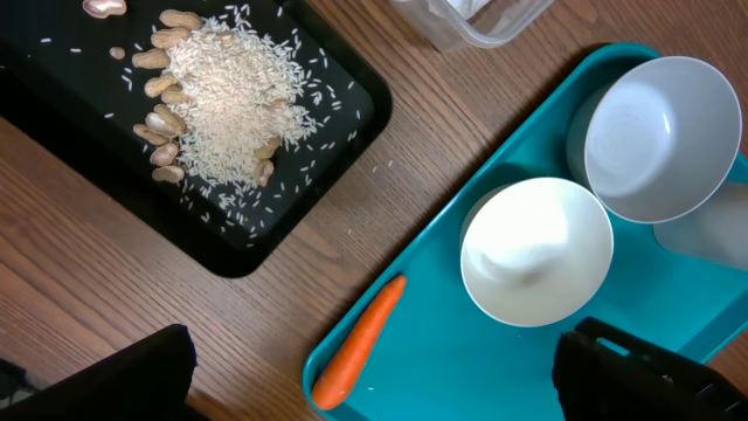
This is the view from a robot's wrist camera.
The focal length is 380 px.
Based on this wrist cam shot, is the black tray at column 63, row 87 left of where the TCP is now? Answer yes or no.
yes
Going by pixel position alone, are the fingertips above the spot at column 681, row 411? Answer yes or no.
Yes.
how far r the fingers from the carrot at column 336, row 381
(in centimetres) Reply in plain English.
Straight-line range from the fingertips to the carrot at column 336, row 381: 25.3 cm.
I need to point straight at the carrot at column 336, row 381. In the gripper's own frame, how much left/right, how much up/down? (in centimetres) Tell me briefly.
Shift 3.3 cm left and 19.9 cm down.
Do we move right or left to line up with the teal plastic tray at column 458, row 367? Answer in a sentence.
To line up with the teal plastic tray at column 458, row 367, the gripper must shift right.
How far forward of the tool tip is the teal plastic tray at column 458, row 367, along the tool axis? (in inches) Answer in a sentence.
In the pointing direction, the distance still to close between the jaws and the teal plastic tray at column 458, row 367 is 7.4 in.
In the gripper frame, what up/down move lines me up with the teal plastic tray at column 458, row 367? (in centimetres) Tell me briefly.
Move 22.0 cm down.
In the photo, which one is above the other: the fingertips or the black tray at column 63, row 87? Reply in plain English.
The black tray at column 63, row 87 appears above the fingertips in the photo.
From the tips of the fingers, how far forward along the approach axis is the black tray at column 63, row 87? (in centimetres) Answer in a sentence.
The gripper's remaining advance to be level with the black tray at column 63, row 87 is 21.6 cm.
